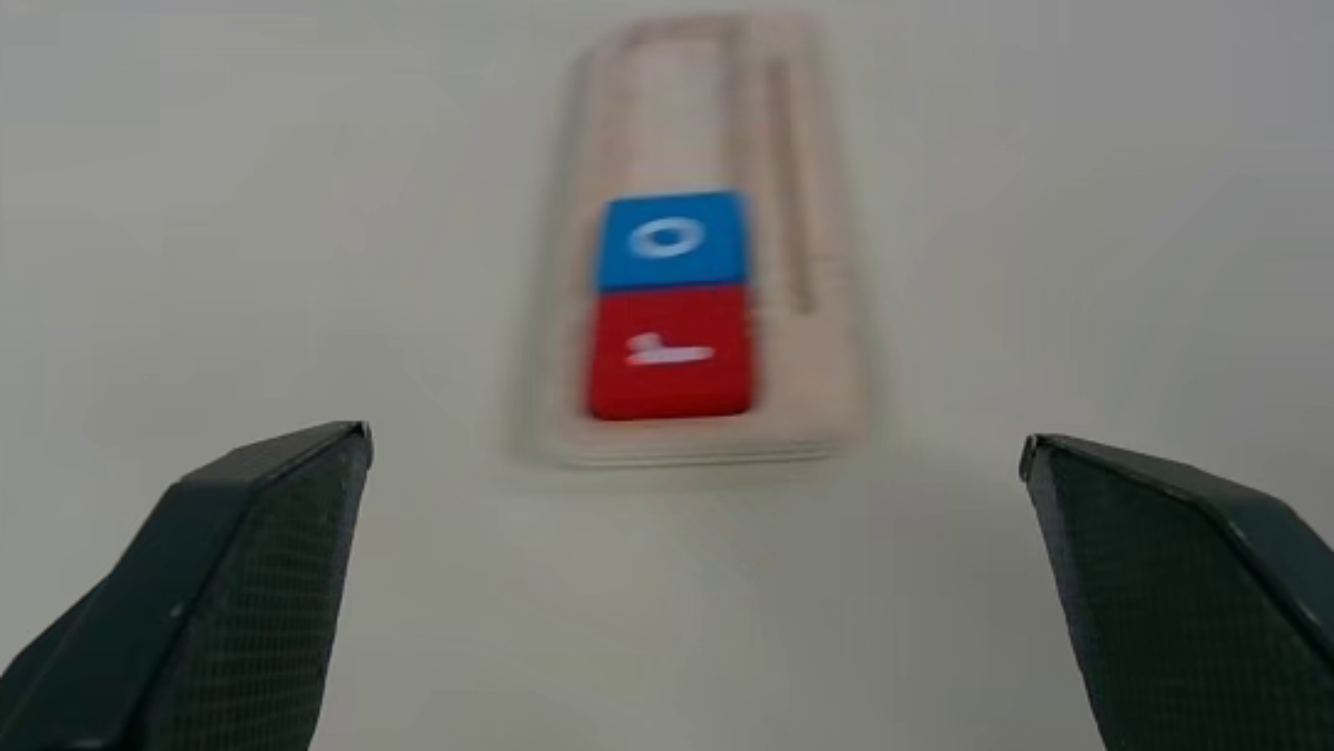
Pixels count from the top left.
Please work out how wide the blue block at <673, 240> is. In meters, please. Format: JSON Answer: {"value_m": 0.031}
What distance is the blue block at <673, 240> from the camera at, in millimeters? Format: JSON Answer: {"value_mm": 206}
